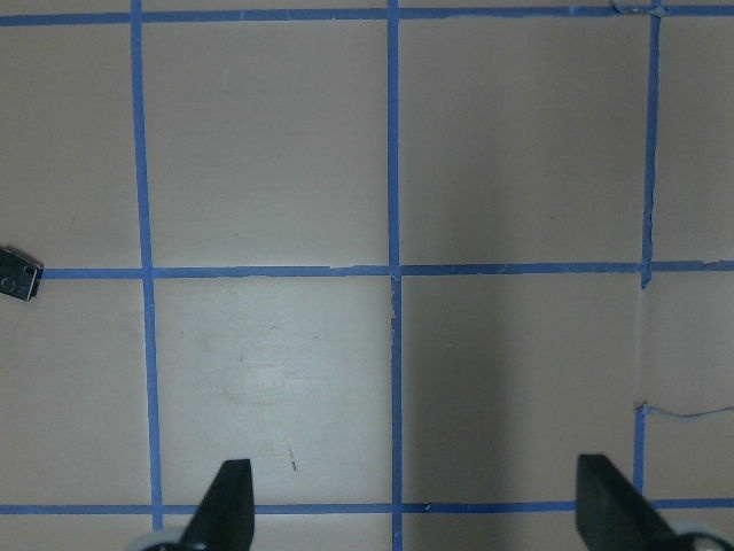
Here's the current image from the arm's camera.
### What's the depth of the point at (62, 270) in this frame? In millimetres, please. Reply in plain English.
The camera is separated from the point at (62, 270) by 512 millimeters.

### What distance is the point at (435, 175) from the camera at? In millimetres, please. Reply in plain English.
The point at (435, 175) has a depth from the camera of 504 millimeters.

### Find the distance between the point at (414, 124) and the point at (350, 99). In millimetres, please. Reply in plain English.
The point at (350, 99) lies at a distance from the point at (414, 124) of about 65 millimeters.

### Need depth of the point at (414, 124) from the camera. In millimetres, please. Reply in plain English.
The camera is separated from the point at (414, 124) by 499 millimeters.

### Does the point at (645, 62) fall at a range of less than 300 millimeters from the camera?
no

